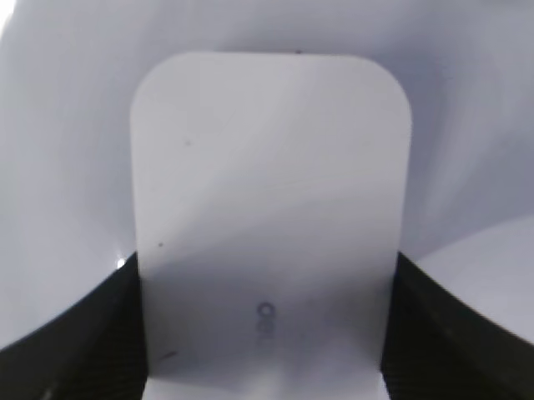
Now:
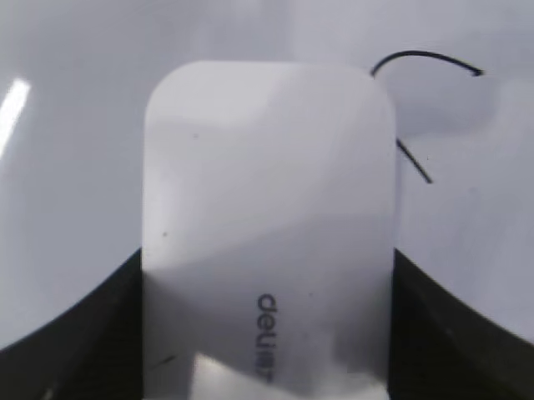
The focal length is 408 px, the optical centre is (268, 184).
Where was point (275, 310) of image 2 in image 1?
moved
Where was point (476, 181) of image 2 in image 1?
out of view
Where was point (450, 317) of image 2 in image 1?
on the gripper
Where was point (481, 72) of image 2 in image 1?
out of view
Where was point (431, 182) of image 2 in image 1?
out of view
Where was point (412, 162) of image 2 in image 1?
out of view
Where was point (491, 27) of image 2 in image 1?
out of view
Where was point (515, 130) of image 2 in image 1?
out of view
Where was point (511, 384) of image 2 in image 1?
on the gripper
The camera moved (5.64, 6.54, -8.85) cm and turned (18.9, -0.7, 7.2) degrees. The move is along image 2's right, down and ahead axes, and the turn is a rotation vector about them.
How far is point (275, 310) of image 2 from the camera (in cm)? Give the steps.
In image 1: it moved, so can't triangulate
Depth ≈ 9.7 cm
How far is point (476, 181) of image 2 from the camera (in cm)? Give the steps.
In image 1: out of view, so can't triangulate
Depth ≈ 19.7 cm
